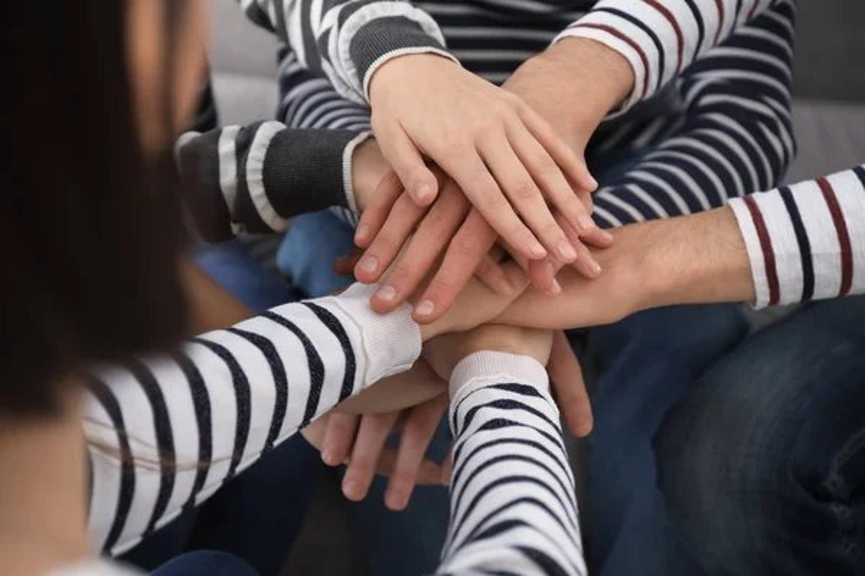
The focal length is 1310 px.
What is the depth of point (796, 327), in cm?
97.5
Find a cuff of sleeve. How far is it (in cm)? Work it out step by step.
Position in the image: (753, 251)
Opposite edges: (738, 198), (766, 306)
Apparent span = √((766 - 738)² + (306 - 198)²) = 112 px
True span ≈ 7.5 cm
Depth = focal length × true span / apparent span = 1310 × 7.5 / 112 = 87.7 cm
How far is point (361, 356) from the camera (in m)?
0.81
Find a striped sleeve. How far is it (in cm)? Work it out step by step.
Position in the image: (227, 403)
Opposite edges: (91, 484), (408, 306)
Apparent span = √((408 - 91)² + (484 - 306)²) = 364 px
True span ≈ 21.0 cm
Depth = focal length × true span / apparent span = 1310 × 21.0 / 364 = 75.6 cm
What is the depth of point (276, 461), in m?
0.99
